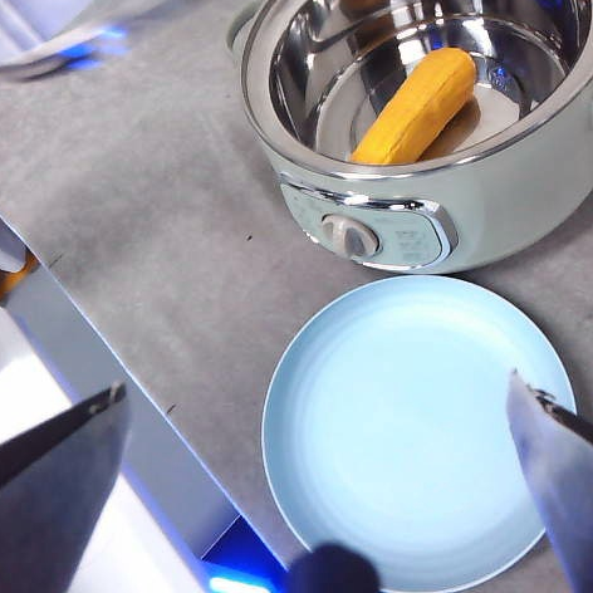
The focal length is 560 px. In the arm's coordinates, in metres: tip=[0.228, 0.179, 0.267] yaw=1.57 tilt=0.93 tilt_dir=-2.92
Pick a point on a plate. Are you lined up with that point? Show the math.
Plate: at (413, 425)
Spot straight below the gripper: (435, 535)
Error right in the picture ≈ -0.007 m
Error up in the picture ≈ 0.066 m
Picture right, in the arm's axes = (cos(yaw), sin(yaw)) = (cos(1.57), sin(1.57)) = (0.001, 1.000)
Picture up, in the arm's axes = (-sin(yaw), cos(yaw)) = (-1.000, 0.001)
Move = error right × picture right + error up × picture up = -0.007 × (0.001, 1.000) + 0.066 × (-1.000, 0.001) = (-0.066, -0.007) m
New position = tip + move = (0.228, 0.179) + (-0.066, -0.007) = (0.162, 0.172) m
Length of the move = √((-0.066)² + (-0.007)²) = 0.066 m
Lined up (within 0.02 m)? 0.066 ≥ 0.02, so no
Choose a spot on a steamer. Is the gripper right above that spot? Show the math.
Steamer: at (439, 130)
Spot straight below the gripper: (435, 535)
Error right in the picture ≈ 0.033 m
Error up in the picture ≈ 0.257 m
Picture right, in the arm's axes = (cos(yaw), sin(yaw)) = (cos(1.57), sin(1.57)) = (0.001, 1.000)
Picture up, in the arm's axes = (-sin(yaw), cos(yaw)) = (-1.000, 0.001)
Move = error right × picture right + error up × picture up = 0.033 × (0.001, 1.000) + 0.257 × (-1.000, 0.001) = (-0.257, 0.033) m
New position = tip + move = (0.228, 0.179) + (-0.257, 0.033) = (-0.029, 0.212) m
Length of the move = √((-0.257)² + 0.033²) = 0.259 m
Lined up (within 0.02 m)? 0.259 ≥ 0.02, so no
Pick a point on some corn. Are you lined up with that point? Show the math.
Corn: at (416, 107)
Spot straight below the gripper: (435, 535)
Error right in the picture ≈ 0.021 m (as if seen from straight overhead; perspective puts the point's pixel left of the landing spot)
Error up in the picture ≈ 0.255 m
Picture right, in the arm's axes = (cos(yaw), sin(yaw)) = (cos(1.57), sin(1.57)) = (0.001, 1.000)
Picture up, in the arm's axes = (-sin(yaw), cos(yaw)) = (-1.000, 0.001)
Move = error right × picture right + error up × picture up = 0.021 × (0.001, 1.000) + 0.255 × (-1.000, 0.001) = (-0.255, 0.021) m
New position = tip + move = (0.228, 0.179) + (-0.255, 0.021) = (-0.027, 0.200) m
Length of the move = √((-0.255)² + 0.021²) = 0.256 m
Lined up (within 0.02 m)? 0.256 ≥ 0.02, so no
